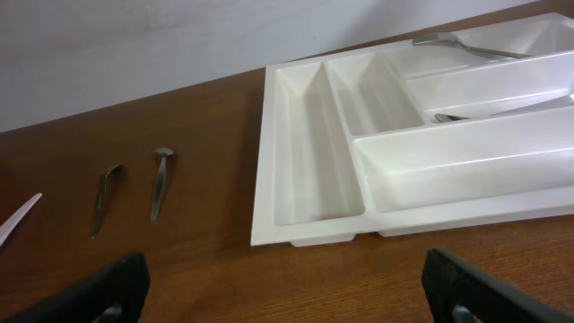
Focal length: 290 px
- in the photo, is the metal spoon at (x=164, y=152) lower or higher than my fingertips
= higher
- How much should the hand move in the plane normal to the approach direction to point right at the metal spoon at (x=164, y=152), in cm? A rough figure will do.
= 18 to the left, then 10 down
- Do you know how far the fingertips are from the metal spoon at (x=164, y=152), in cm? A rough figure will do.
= 36
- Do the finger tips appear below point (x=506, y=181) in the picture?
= yes
